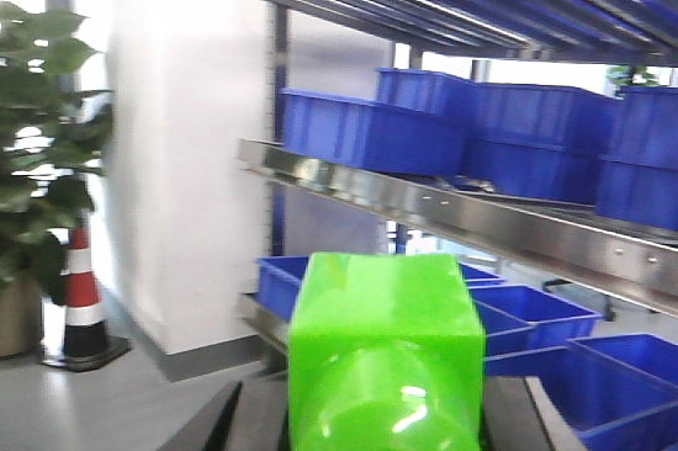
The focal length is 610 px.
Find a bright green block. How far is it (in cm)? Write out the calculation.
Location: (386, 337)
Opposite edges: (289, 410), (481, 410)
Size in pixels = 481 - 289 = 192 px
True size ~ 2.9 cm
Distance = focal length * true size / size in pixels = 610 * 2.9 / 192 = 9.2 cm
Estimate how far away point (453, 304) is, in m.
0.10
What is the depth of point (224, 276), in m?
2.09
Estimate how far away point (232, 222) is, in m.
2.05
